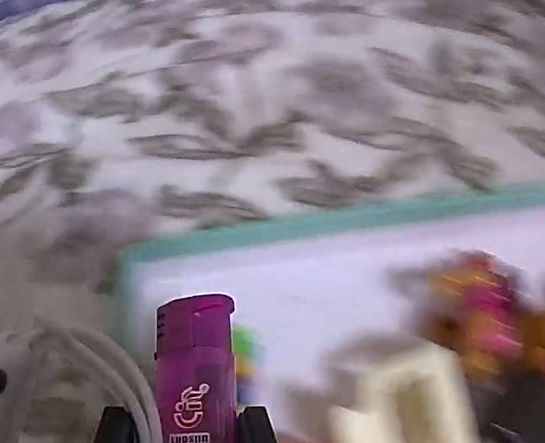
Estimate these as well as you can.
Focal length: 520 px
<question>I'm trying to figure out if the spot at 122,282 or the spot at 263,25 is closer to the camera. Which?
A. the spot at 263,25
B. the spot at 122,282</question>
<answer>B</answer>
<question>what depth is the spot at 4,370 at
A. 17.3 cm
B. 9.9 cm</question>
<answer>B</answer>
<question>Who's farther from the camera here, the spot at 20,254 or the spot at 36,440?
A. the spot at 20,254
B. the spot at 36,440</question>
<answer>A</answer>
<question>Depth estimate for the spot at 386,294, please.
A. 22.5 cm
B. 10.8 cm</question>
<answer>A</answer>
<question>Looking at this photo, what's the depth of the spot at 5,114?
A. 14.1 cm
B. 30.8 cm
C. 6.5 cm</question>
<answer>B</answer>
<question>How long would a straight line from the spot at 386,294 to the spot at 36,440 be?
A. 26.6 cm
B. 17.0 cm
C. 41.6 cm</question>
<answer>B</answer>
